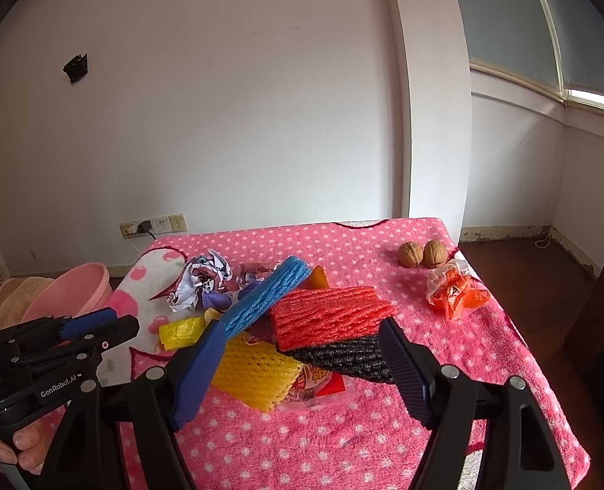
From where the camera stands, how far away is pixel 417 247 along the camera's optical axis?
299 millimetres

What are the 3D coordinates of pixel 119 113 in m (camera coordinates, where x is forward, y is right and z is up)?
(0.830, -0.841, 0.621)

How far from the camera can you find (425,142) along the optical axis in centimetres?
80.3

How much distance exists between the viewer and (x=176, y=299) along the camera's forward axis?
0.230 meters

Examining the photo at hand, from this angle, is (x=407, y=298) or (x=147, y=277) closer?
(x=407, y=298)

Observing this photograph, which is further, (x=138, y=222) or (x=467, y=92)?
(x=138, y=222)

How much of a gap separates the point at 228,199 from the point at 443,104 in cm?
94.9

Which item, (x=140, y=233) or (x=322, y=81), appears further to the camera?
(x=140, y=233)

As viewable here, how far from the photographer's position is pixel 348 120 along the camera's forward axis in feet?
2.910

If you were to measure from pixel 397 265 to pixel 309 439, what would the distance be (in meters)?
0.237

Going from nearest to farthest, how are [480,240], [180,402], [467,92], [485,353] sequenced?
[180,402]
[485,353]
[467,92]
[480,240]

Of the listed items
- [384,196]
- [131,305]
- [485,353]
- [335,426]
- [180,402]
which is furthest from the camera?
[384,196]

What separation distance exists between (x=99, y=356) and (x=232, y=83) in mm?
998

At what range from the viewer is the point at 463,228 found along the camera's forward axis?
46.87 inches

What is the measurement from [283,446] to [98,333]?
151 millimetres

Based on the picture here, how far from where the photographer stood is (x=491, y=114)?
87.1 cm

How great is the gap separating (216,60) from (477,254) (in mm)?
1516

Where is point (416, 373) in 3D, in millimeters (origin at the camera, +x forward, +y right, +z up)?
(70, 38, -42)

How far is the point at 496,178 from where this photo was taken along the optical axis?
1.034 metres

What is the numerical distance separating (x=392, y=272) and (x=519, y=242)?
1.494m

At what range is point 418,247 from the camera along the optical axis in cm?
29.8

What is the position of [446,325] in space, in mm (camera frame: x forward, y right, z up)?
(216, 144, -79)

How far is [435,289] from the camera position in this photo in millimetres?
226
